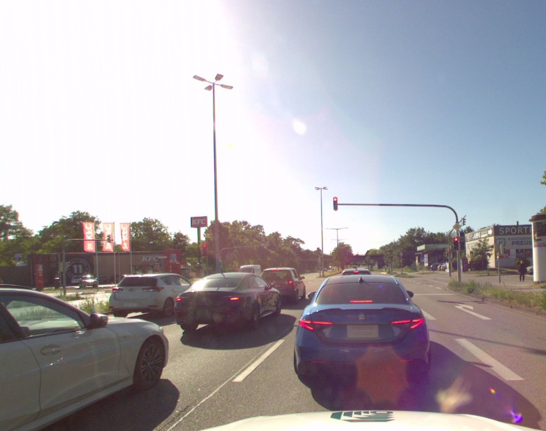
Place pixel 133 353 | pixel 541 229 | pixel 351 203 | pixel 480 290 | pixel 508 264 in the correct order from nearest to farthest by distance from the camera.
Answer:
pixel 133 353 → pixel 480 290 → pixel 541 229 → pixel 351 203 → pixel 508 264

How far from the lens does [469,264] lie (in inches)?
1956

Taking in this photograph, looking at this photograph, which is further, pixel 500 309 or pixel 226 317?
pixel 500 309

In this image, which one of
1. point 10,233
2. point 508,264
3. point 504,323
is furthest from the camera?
point 10,233

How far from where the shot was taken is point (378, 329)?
438cm

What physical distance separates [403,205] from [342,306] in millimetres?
20668

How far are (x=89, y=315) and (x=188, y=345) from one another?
4193mm

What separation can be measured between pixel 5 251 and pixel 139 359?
339ft

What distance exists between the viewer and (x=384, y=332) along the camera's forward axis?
4364 millimetres

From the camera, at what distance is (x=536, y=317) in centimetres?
944

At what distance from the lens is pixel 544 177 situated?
22.4 metres

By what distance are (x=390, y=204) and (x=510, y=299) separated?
39.7 ft

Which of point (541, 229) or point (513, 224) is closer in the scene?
point (541, 229)

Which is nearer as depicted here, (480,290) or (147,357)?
(147,357)

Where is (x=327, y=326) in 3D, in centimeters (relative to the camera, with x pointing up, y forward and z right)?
(-135, 454, 69)

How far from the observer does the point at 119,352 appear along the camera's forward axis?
4.63 metres

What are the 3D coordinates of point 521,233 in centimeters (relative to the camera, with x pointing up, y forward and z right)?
(-210, 4837, 3539)

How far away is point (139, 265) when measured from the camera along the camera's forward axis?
261 feet

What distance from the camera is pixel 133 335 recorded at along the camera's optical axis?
4939 millimetres

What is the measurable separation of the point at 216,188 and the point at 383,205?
1147 centimetres

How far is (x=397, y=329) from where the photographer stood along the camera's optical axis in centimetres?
437

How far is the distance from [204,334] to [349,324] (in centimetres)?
568

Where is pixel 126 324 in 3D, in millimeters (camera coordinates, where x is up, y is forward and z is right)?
(-1317, 4969, -1695)
